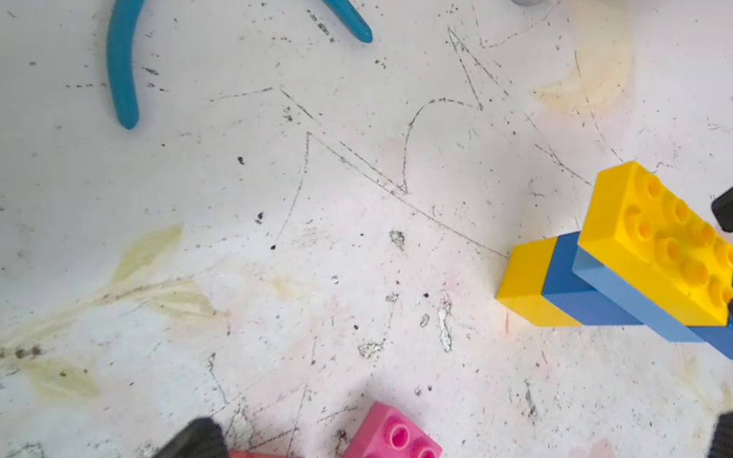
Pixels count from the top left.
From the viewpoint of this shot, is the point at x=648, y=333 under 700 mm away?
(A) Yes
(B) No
A
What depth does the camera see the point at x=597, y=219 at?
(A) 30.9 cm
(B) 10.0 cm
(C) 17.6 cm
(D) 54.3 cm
C
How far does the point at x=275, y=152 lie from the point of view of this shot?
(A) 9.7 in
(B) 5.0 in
A
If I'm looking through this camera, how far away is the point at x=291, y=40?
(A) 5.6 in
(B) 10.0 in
B
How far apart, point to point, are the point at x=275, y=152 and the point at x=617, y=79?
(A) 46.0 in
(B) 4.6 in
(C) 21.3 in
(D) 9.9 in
D
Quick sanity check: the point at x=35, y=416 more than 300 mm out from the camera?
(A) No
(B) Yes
A
